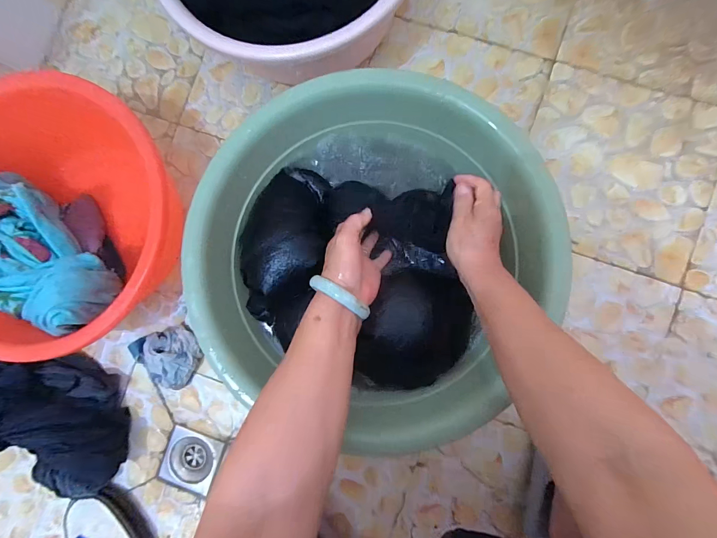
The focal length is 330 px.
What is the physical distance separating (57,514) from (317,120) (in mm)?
751

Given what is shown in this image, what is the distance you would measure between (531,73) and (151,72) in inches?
25.99

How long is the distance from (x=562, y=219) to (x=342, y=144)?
0.979ft

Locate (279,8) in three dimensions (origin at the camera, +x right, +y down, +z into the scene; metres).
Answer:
(-0.108, -0.357, 0.453)

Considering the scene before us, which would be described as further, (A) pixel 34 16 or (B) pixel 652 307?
(A) pixel 34 16

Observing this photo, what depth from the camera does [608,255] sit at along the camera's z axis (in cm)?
52.0

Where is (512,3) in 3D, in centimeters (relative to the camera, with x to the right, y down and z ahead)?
(25.2, -43.5, 54.2)

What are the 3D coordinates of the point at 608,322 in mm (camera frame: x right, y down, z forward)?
(394, 84, 521)

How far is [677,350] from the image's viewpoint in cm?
50.7

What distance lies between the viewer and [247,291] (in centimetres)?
47.2

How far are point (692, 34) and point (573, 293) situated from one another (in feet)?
1.417

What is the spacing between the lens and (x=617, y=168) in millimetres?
519

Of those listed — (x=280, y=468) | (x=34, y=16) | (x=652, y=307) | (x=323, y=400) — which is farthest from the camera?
(x=34, y=16)

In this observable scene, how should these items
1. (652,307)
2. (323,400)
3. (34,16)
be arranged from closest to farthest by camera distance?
(323,400)
(652,307)
(34,16)

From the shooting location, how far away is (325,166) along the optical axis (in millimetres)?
478

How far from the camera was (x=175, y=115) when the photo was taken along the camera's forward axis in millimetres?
595

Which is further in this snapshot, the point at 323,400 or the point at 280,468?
the point at 323,400

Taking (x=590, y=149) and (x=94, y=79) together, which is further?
(x=94, y=79)

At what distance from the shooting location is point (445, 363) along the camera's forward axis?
45.7 centimetres

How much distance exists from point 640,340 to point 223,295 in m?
0.624

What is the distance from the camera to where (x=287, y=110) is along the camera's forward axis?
416 millimetres

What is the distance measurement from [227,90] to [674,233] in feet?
2.528

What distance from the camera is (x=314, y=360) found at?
0.307 m
